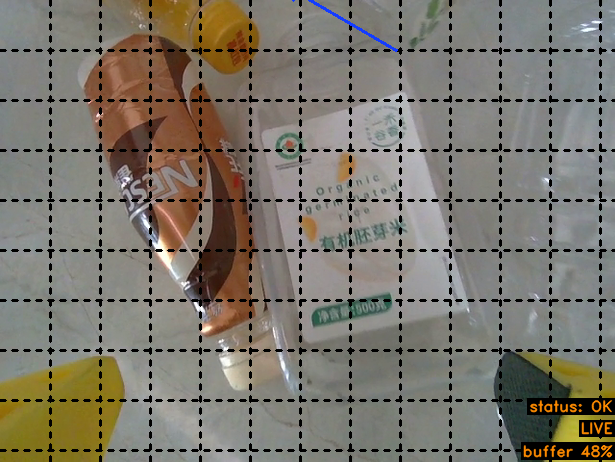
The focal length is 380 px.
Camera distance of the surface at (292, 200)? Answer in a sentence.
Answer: Looking through the camera, the surface at (292, 200) is about 14.9 centimeters away.
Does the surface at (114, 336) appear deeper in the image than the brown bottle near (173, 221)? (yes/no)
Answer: Yes.
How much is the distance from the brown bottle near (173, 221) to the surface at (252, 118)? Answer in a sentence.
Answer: As the crow flies, the brown bottle near (173, 221) to the surface at (252, 118) is 5.4 centimeters.
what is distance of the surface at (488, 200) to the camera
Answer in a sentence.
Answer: From the viewpoint of this photo, the surface at (488, 200) is 18.7 centimeters away.
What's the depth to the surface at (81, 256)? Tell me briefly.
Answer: The depth of the surface at (81, 256) is 22.1 centimeters.
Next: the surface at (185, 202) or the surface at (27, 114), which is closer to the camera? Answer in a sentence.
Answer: Comparing the surface at (185, 202) with the surface at (27, 114), the nearer to the camera is the surface at (185, 202).
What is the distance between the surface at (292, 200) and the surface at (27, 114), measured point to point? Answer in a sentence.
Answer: distance from the surface at (292, 200) to the surface at (27, 114) is roughly 21.0 centimeters
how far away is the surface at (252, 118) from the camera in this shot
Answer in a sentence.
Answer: The camera's distance to the surface at (252, 118) comes out to 15.9 centimeters.
